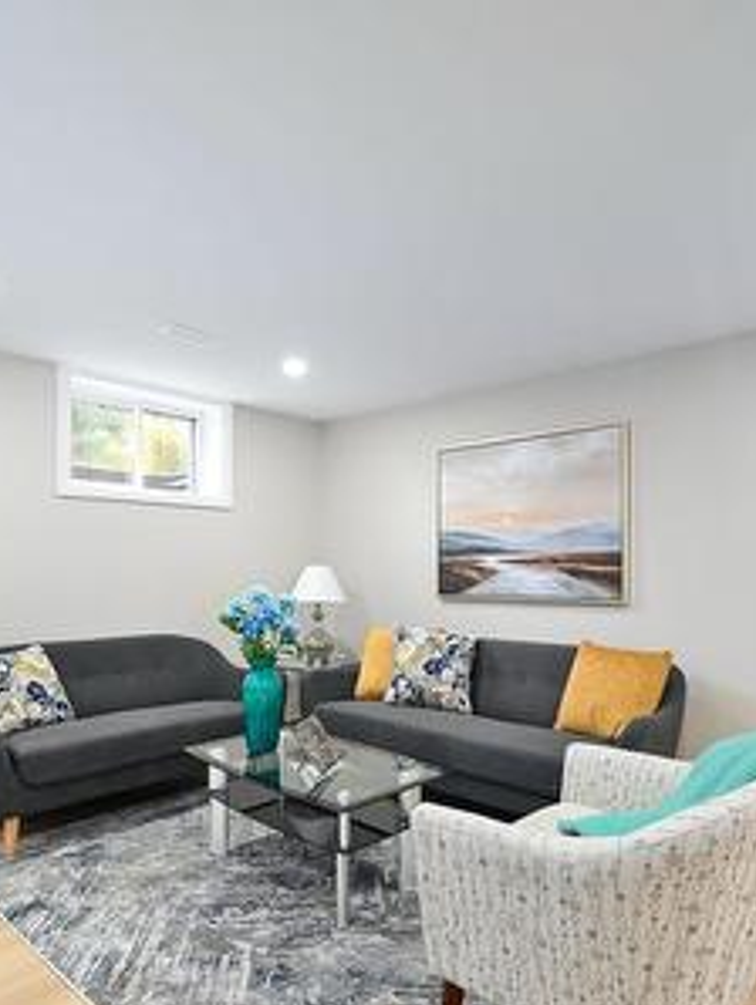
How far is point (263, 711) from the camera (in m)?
2.908
